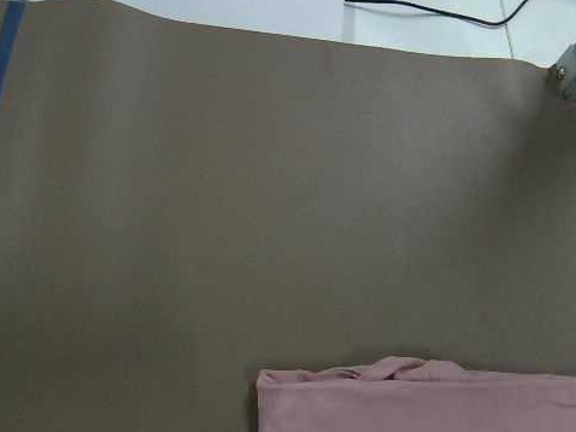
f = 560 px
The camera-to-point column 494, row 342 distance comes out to 306 mm.
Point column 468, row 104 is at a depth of 384 mm.
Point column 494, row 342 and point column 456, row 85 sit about 182 mm from each other.
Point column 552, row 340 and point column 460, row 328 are 56 mm apart.
